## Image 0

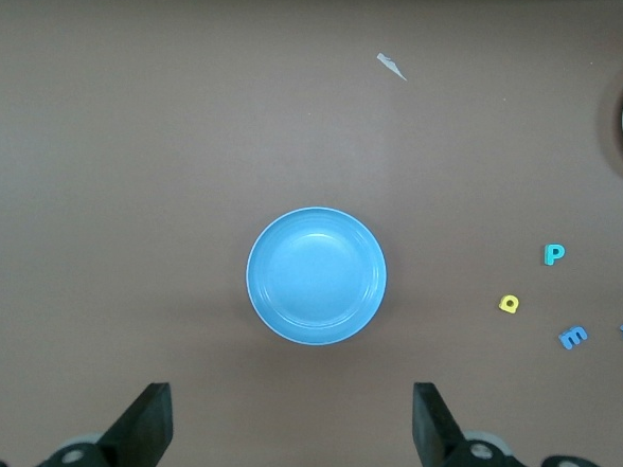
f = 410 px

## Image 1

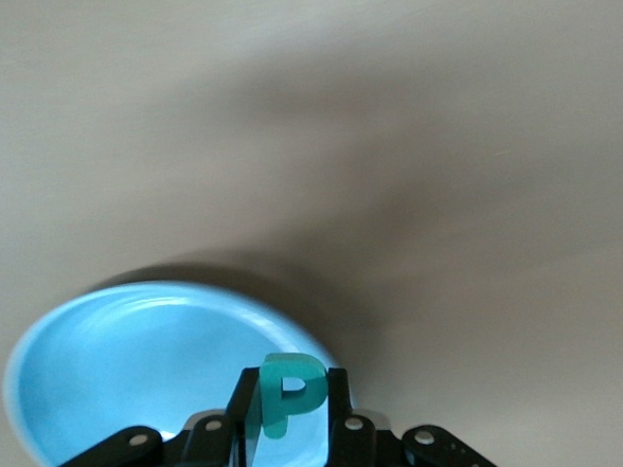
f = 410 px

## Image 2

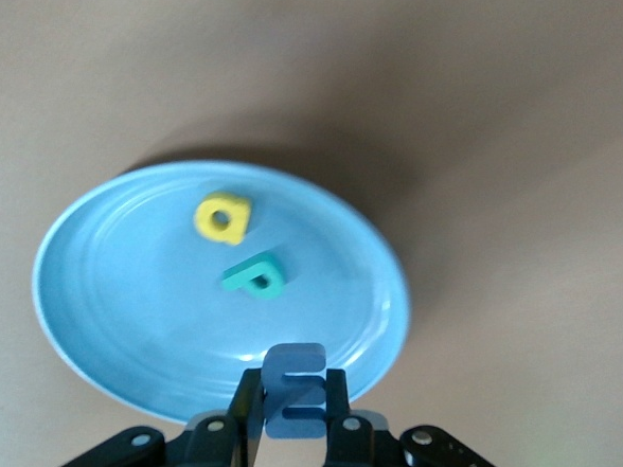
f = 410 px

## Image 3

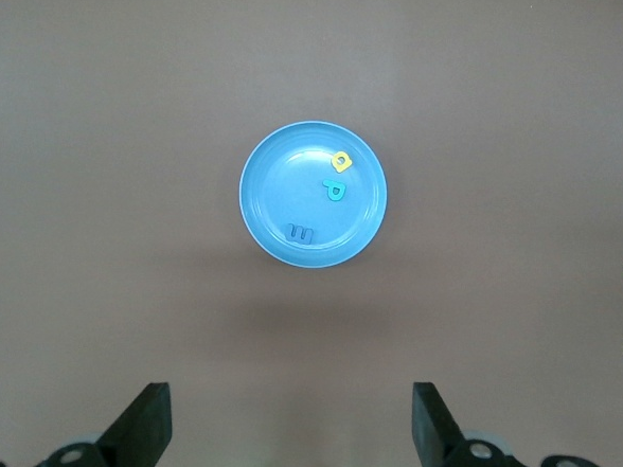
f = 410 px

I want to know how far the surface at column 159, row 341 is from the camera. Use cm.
About 61.9 cm from the camera.
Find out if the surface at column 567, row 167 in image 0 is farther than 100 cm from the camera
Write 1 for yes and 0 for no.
0
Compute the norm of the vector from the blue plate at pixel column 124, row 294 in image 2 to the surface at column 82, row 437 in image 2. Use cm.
About 17.8 cm, straight-line.
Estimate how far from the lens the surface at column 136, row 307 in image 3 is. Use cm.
The depth is 60.9 cm.
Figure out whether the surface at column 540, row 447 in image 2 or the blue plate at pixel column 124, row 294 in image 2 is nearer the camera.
The blue plate at pixel column 124, row 294 in image 2 is closer.
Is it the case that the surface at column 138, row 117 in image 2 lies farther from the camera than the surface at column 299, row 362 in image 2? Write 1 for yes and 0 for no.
1
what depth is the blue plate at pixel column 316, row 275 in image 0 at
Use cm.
Close to 59.7 cm.
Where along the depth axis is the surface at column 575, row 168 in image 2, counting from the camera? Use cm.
20.1 cm from the camera.
